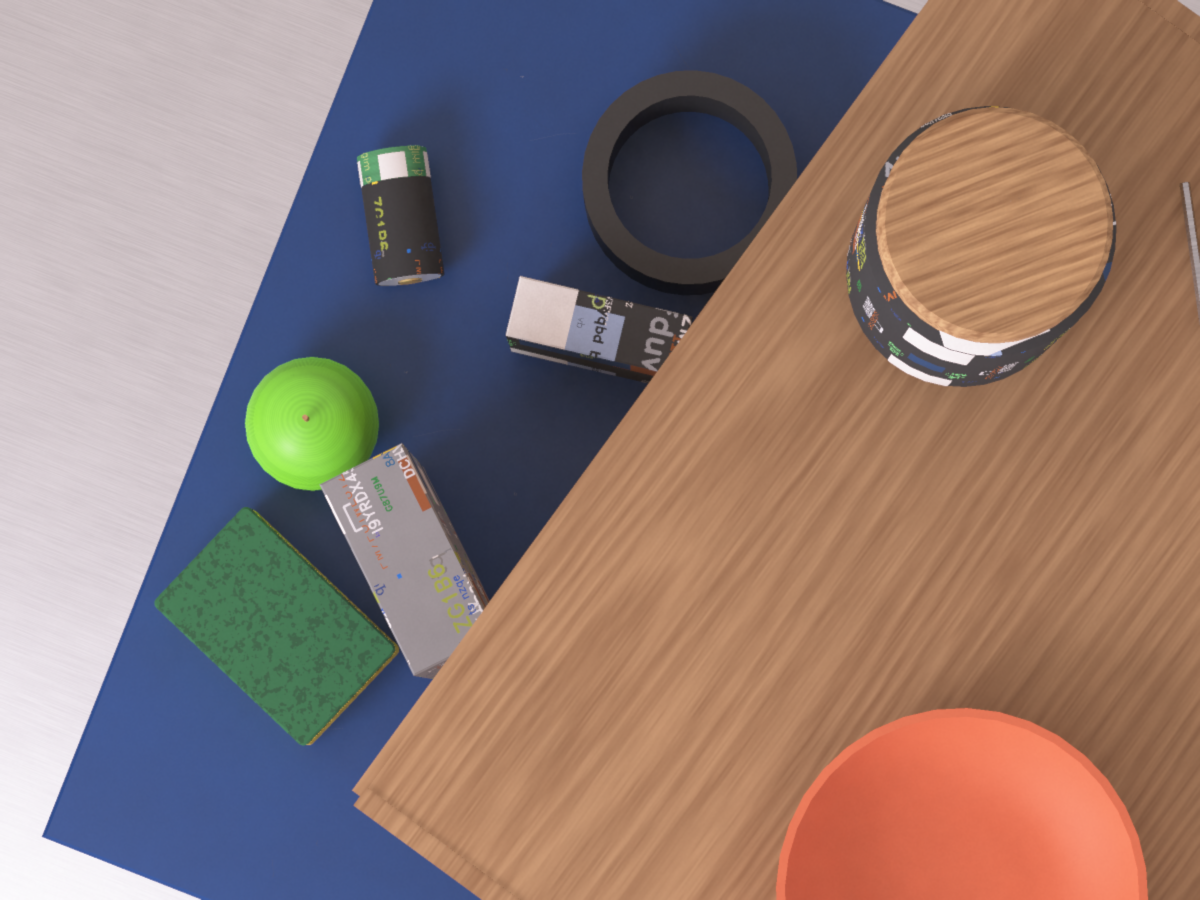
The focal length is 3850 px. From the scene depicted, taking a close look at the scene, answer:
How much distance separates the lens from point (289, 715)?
5.829 feet

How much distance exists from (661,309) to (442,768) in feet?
1.440

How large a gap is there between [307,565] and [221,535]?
42mm

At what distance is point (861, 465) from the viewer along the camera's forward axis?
1355 mm

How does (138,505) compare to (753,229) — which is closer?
(753,229)

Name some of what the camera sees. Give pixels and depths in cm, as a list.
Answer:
- box (592, 330): 174.2 cm
- sponge (276, 626): 177.9 cm

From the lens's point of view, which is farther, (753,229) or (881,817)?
(753,229)

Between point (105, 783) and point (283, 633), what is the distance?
0.115 m

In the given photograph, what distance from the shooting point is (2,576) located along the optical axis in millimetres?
2508

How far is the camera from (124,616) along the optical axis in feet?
8.218

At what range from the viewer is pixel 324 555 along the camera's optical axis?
1.813 metres

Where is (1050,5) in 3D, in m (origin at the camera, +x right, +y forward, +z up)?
(0.160, 1.365, 0.158)

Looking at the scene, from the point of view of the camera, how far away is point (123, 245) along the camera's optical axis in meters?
2.522

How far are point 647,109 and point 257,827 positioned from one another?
1.254 ft

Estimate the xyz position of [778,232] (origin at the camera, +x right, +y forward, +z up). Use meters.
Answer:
(0.063, 1.361, 0.077)

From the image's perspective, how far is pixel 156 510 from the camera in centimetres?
250.9

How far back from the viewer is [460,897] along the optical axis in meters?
1.801

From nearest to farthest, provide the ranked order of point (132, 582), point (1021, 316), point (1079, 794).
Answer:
point (1021, 316), point (1079, 794), point (132, 582)
